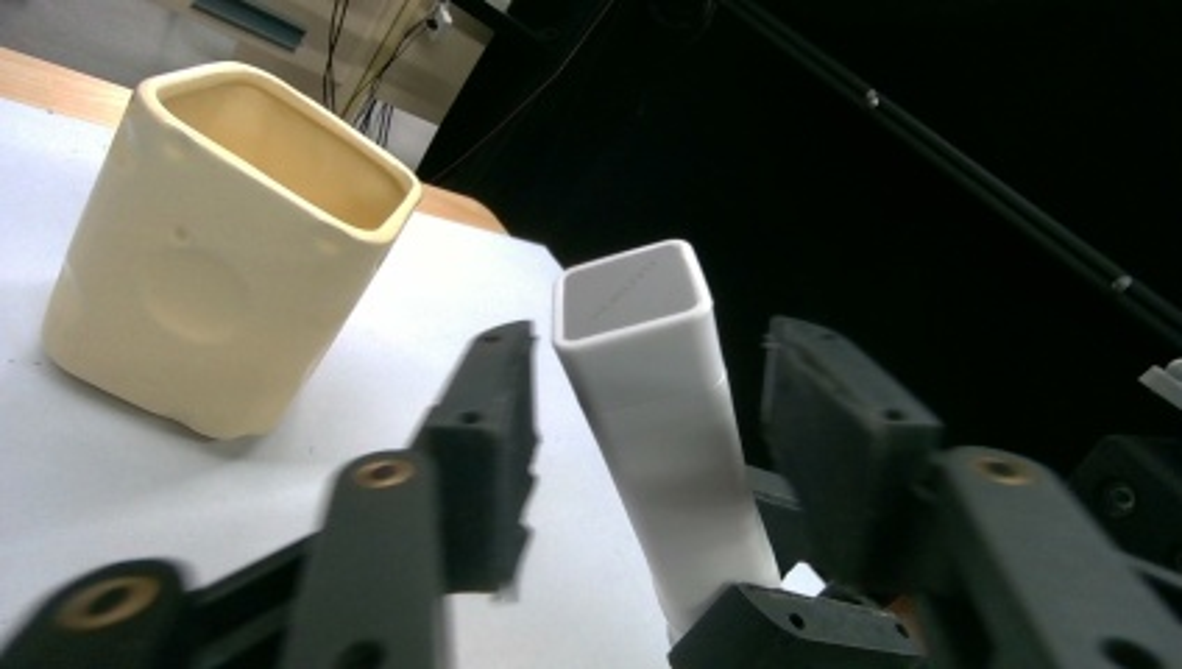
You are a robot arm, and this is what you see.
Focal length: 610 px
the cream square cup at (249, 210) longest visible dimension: 13cm
